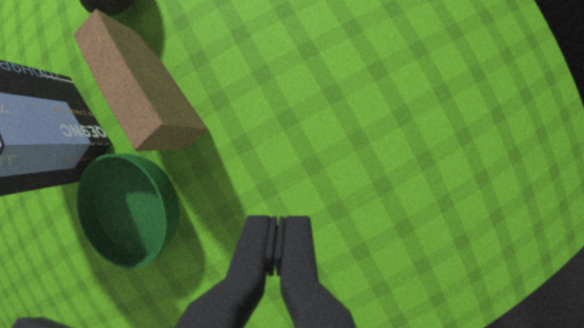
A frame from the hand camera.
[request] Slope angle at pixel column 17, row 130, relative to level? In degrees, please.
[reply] 90
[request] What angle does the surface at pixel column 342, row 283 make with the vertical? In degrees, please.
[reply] 90
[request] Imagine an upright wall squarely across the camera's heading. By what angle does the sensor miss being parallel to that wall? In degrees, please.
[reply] 84
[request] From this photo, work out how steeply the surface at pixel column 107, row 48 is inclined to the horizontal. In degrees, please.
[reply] 1
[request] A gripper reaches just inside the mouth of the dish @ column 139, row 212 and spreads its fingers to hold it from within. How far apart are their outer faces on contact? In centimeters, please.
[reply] 7.9
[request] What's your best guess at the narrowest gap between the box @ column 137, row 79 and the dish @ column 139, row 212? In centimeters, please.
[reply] 2.3
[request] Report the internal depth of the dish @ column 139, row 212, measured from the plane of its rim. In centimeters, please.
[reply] 2.0
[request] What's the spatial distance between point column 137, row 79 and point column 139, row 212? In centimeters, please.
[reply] 11.0
